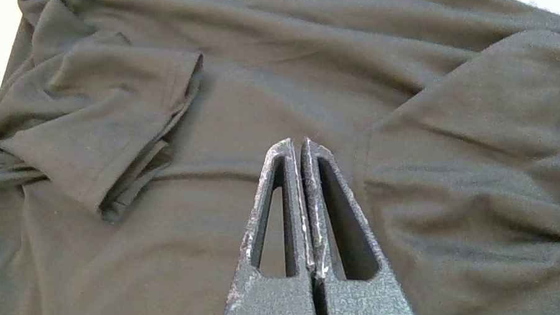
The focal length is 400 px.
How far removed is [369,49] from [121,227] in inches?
7.52

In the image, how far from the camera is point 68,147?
0.256 meters

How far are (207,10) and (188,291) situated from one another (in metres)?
0.196

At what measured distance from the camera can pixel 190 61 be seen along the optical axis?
0.893ft

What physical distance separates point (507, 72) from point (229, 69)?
16.7 centimetres

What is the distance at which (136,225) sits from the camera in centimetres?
24.7

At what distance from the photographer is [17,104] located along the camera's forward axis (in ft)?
0.895

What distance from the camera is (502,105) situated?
0.693 feet

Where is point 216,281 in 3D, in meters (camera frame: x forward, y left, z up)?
(0.222, 0.036, -0.070)

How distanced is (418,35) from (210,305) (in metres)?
0.203

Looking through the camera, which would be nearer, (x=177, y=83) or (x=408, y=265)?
(x=408, y=265)

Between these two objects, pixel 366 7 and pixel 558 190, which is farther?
pixel 366 7

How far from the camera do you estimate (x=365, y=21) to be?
10.35 inches

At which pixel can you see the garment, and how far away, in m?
[251, 94], 0.262 m

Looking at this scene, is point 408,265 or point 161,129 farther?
point 161,129

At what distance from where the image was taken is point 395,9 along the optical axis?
25.5cm

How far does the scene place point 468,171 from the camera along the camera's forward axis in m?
0.209

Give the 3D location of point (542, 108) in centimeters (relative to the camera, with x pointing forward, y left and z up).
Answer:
(20.5, -13.2, 2.5)
